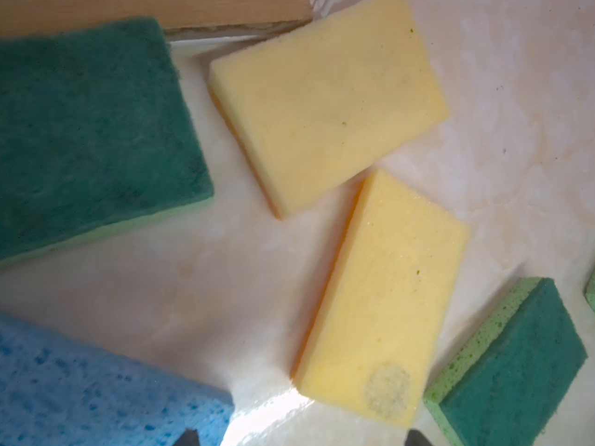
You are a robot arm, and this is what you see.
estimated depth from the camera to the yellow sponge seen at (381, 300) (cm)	16
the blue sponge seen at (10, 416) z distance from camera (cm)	11
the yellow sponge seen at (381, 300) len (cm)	11
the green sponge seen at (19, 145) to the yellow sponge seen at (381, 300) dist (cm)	16
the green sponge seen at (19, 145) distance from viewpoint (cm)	11
